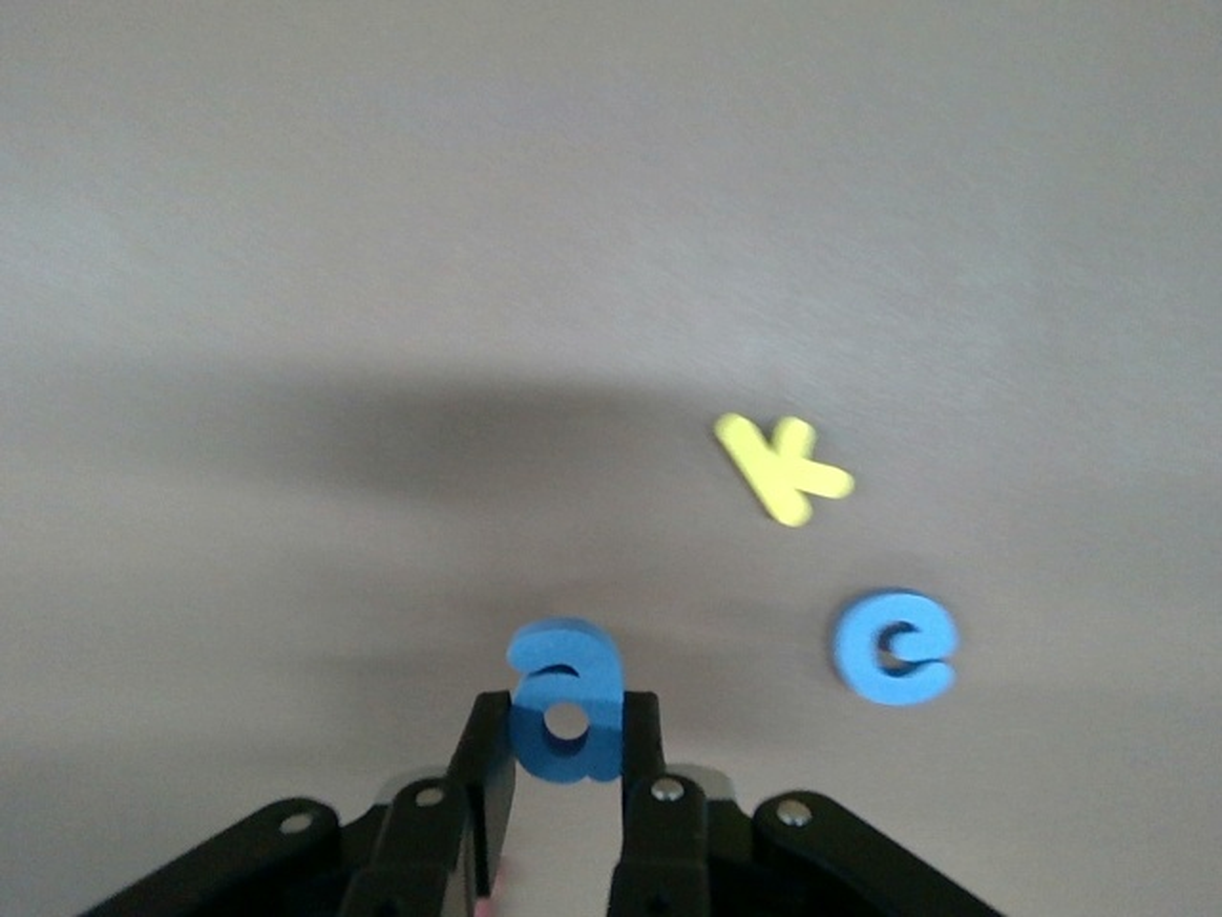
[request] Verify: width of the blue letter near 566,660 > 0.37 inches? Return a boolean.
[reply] True
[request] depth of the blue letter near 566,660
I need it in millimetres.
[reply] 143
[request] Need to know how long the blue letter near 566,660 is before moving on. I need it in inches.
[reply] 1.3
